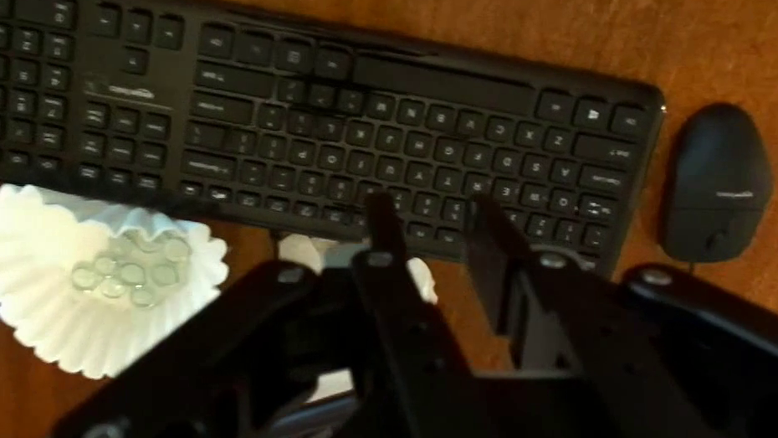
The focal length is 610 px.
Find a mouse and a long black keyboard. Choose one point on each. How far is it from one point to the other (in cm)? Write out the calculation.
Mouse: pixel (715, 181), depth ≈ 38.2 cm
Long black keyboard: pixel (295, 109), depth ≈ 38.1 cm
Difference across the image ≈ 26.5 cm
Depth difference = 38.2 − 38.1 = 0.1 cm
Total distance = √(difference across the image² + depth difference²) = √(26.5² + 0.1²) = 26.5 cm
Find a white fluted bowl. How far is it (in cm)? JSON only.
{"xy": [113, 278], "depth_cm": 43.5}
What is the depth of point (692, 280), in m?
0.121
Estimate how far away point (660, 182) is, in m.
0.411
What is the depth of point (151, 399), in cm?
8.7
